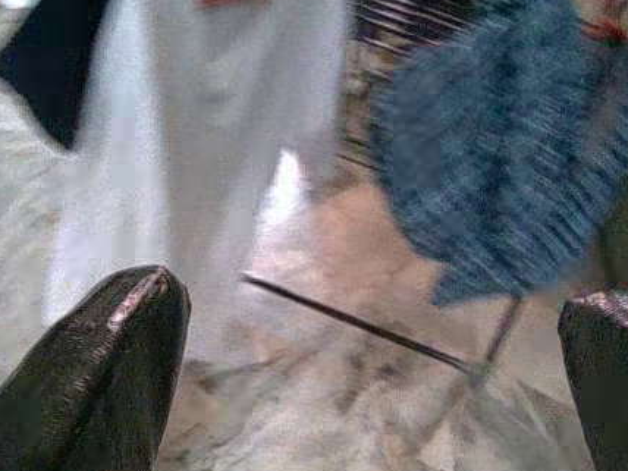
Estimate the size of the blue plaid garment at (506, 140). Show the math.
True size ≈ 23.0 cm
Edges: (419, 252), (588, 38)
Apparent size = √((588 - 419)² + (252 - 38)²) = 273 px
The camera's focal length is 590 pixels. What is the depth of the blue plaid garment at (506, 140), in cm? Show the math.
Distance = focal length · true size / apparent size = 590 · 23.0 / 273 = 49.7 cm
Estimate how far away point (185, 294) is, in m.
0.099
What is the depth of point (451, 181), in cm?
51.5
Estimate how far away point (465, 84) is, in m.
0.449
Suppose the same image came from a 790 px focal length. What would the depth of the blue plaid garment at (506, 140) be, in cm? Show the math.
Distance = focal length · true size / apparent size = 790 · 23.0 / 273 = 66.6 cm
